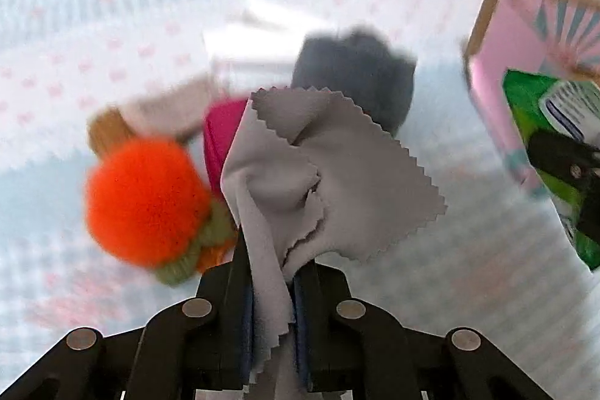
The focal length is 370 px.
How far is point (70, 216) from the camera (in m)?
0.235
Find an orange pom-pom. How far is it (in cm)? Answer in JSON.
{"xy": [150, 199], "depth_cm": 19.0}
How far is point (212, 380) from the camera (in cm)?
6.4
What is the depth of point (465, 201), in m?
0.264
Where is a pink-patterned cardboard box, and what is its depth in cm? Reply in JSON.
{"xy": [532, 28], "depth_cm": 24.4}
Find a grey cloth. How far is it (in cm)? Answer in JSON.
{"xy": [356, 64], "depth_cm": 26.0}
